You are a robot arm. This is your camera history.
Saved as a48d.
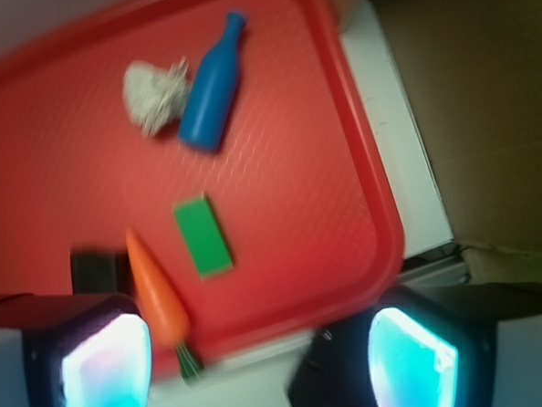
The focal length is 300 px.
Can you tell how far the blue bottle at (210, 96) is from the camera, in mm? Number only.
239

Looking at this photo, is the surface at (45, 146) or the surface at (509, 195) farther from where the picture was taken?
surface at (45, 146)

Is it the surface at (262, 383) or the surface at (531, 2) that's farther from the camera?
surface at (262, 383)

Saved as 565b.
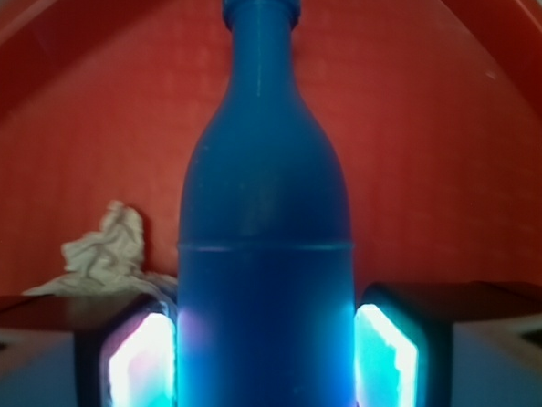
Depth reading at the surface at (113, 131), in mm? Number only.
96

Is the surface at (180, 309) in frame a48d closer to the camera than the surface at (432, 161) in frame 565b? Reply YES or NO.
NO

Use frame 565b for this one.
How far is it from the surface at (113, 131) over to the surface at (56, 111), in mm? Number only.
21

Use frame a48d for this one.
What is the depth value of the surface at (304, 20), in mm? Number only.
262

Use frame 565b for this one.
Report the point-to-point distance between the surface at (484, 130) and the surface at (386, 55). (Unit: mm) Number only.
46

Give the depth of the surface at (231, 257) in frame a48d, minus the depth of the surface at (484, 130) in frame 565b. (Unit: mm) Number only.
147

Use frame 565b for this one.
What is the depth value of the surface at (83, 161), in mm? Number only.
94

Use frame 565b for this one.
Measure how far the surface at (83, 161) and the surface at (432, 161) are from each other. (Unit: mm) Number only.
120

